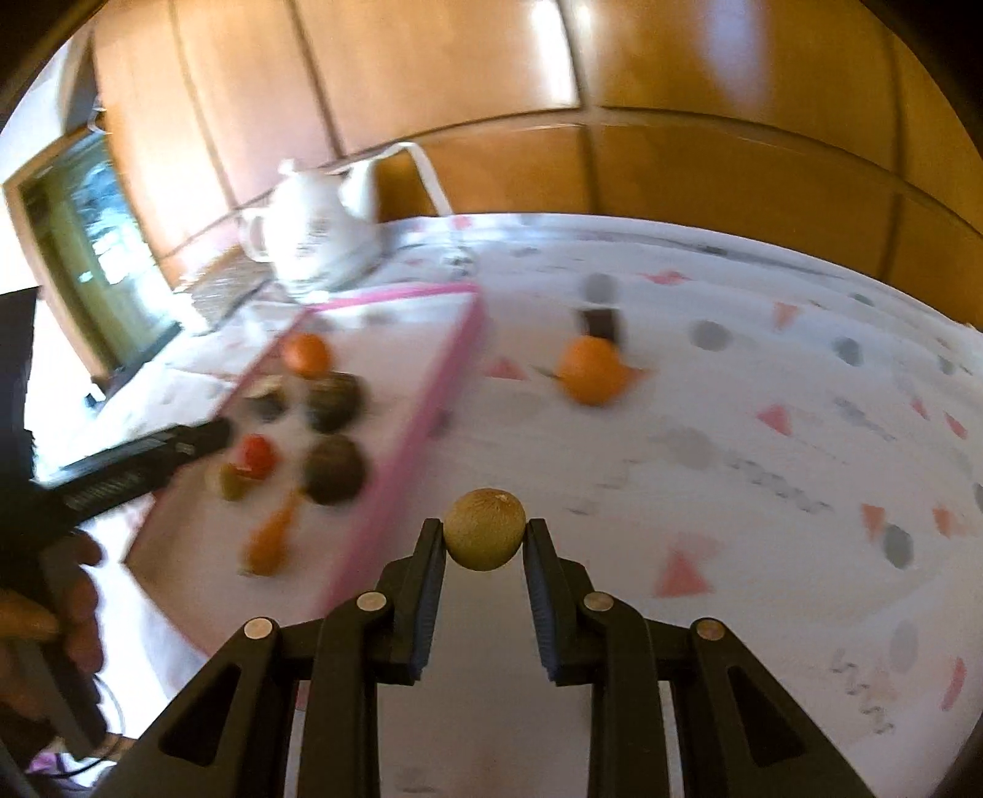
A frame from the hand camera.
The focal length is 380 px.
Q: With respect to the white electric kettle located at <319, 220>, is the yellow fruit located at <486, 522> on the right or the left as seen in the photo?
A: right
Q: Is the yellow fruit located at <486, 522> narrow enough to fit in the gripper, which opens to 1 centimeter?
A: no
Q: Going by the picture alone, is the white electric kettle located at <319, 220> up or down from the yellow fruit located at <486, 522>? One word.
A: up
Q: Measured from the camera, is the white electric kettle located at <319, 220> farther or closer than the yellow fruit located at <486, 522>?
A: farther
